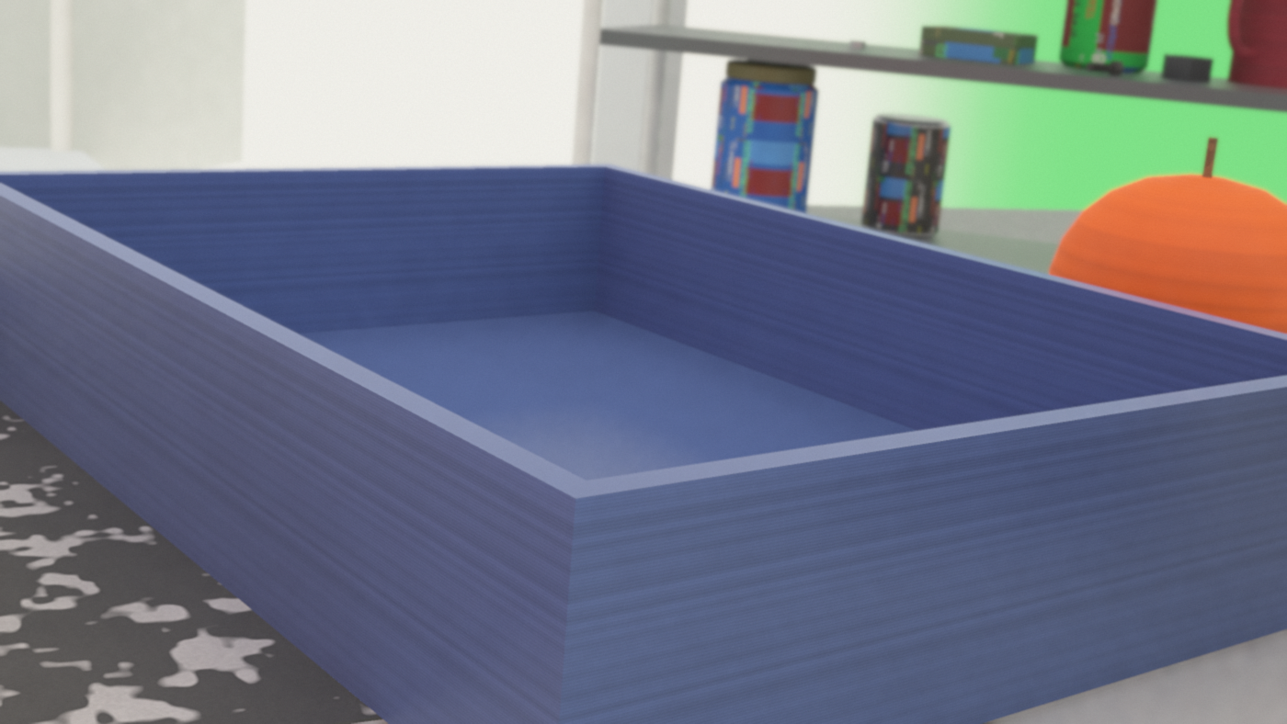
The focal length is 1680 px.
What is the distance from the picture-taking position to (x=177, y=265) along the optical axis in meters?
0.430

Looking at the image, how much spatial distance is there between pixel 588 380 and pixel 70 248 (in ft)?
0.463

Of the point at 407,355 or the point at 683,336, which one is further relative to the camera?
the point at 683,336

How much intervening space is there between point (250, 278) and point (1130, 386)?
0.741 ft

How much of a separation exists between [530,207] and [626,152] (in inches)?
58.97

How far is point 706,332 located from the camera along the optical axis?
0.471 meters

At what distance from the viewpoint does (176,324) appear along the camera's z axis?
294 millimetres

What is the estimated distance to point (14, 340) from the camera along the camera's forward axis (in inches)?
14.59

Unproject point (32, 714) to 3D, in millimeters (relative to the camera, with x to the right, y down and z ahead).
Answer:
(-86, 50, 236)

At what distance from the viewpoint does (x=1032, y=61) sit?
150.8 cm

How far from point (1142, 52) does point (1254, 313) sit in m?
1.136

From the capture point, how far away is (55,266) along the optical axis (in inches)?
13.55

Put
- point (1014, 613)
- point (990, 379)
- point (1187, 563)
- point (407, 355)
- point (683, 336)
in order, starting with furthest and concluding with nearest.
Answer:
point (683, 336) → point (407, 355) → point (990, 379) → point (1187, 563) → point (1014, 613)

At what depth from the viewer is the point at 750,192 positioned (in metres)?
1.494

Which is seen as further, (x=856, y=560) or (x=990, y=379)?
(x=990, y=379)

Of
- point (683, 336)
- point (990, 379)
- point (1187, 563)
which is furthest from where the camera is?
point (683, 336)

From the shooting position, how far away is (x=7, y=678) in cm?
24.7

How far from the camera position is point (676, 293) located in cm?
48.1

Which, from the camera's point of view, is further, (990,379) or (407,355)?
(407,355)

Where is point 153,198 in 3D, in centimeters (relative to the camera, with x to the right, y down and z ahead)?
(-12.3, -4.1, 42.2)

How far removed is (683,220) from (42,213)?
185 mm

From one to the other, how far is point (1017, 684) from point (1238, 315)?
0.176m

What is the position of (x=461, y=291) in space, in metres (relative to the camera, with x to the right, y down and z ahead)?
(-0.052, -0.020, 0.484)
